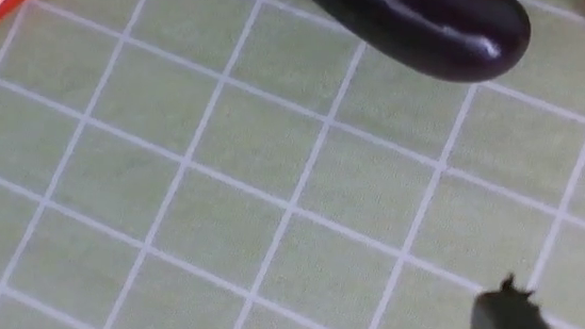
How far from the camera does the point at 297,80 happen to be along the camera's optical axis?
407mm

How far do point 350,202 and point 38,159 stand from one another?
0.435ft

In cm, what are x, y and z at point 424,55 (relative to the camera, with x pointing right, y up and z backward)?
(5.0, 4.2, -37.5)

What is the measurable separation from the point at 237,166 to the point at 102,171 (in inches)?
2.24

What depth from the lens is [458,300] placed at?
1.266 ft

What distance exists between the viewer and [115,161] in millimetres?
403

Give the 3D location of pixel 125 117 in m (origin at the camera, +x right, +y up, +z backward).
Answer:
(-0.071, 0.020, -0.407)

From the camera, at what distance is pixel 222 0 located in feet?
1.36

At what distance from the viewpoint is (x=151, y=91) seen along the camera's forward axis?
1.341ft

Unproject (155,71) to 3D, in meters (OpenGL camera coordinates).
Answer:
(-0.059, 0.040, -0.410)

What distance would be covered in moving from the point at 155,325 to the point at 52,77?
4.57 inches

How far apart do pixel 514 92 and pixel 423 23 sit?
0.06 meters

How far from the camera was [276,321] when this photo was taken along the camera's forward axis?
0.39 m

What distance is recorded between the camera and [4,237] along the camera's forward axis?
1.307 ft

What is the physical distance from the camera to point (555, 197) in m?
0.39

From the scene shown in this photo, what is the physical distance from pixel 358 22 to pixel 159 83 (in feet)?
0.29

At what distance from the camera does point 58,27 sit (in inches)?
16.38
